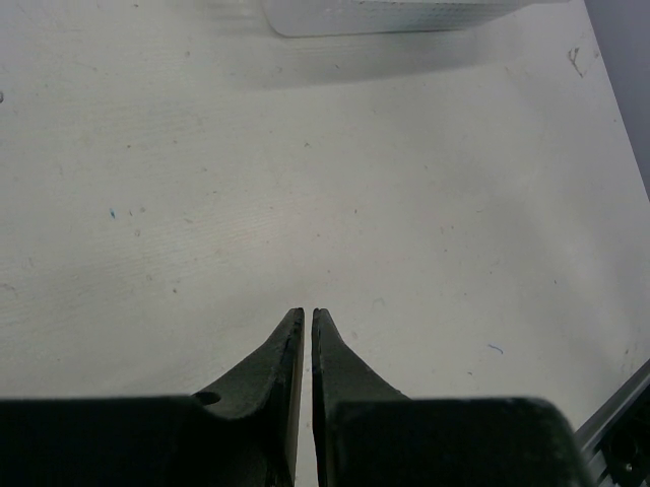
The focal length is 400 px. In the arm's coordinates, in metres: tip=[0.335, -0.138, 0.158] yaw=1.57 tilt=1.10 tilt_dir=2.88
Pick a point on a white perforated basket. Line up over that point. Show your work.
White perforated basket: pixel (291, 17)
Spot straight below the gripper: (221, 317)
Gap right in the image: about 0.035 m
Gap up in the image: about 0.231 m
Image right, in the arm's axes = (cos(yaw), sin(yaw)) = (cos(1.57), sin(1.57)) = (0.001, 1.000)
Image up, in the arm's axes = (-sin(yaw), cos(yaw)) = (-1.000, 0.001)
Move = gap right * image right + gap up * image up = 0.035 * (0.001, 1.000) + 0.231 * (-1.000, 0.001) = (-0.231, 0.035) m
New position = tip + move = (0.335, -0.138) + (-0.231, 0.035) = (0.104, -0.103) m
Distance to move = sqrt((-0.231)^2 + 0.035^2) = 0.234 m
Lined up before moving (within 0.02 m)? 0.234 >= 0.02, so no
